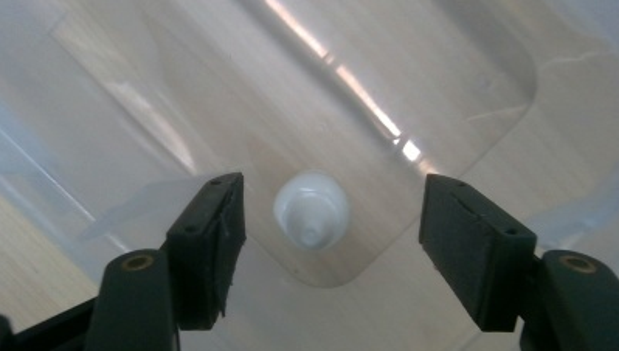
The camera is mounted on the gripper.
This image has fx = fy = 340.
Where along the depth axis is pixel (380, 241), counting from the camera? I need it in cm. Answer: About 19 cm.
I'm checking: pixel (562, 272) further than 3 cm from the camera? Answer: Yes.
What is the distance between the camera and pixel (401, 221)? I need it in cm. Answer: About 19 cm.
